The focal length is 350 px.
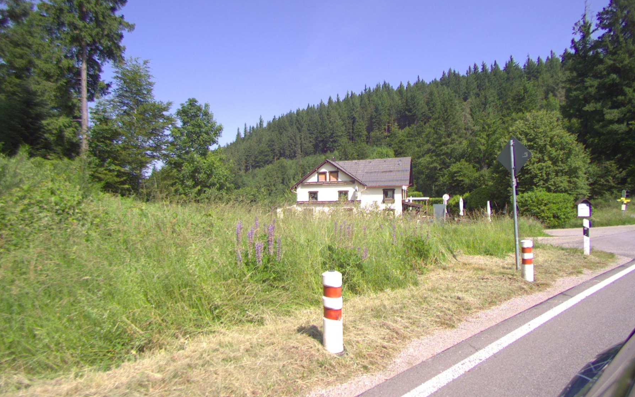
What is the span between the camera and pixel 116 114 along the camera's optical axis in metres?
25.4

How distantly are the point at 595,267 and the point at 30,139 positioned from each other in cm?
3961

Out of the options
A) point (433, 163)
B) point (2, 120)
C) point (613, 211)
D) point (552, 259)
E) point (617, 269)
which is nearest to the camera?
point (617, 269)

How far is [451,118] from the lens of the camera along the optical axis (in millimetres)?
74637

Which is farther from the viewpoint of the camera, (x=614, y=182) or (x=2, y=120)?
(x=614, y=182)

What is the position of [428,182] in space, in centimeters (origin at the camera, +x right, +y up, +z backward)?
(2407, 329, -7804)

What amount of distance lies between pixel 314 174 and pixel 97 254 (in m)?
46.5

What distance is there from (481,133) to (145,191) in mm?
60781

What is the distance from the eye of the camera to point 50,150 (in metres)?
31.0

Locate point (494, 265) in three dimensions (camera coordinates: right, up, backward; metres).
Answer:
(4.12, -1.50, -8.45)

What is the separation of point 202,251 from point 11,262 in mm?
2289

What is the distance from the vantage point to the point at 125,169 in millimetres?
24070

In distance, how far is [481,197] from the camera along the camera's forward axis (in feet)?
149

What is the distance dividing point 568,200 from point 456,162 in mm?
30585

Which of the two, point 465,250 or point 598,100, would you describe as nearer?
point 465,250

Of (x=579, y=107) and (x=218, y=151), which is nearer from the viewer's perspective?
(x=218, y=151)

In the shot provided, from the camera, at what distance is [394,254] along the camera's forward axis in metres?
7.36

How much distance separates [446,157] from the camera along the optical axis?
7564 cm

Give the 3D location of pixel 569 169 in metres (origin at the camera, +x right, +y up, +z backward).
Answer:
(28.16, 3.12, -40.84)

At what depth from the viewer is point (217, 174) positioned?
3277 cm

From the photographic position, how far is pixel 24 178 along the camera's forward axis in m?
7.14

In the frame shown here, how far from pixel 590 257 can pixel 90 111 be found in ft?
92.3

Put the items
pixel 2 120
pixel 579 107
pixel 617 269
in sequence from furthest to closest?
pixel 579 107, pixel 2 120, pixel 617 269
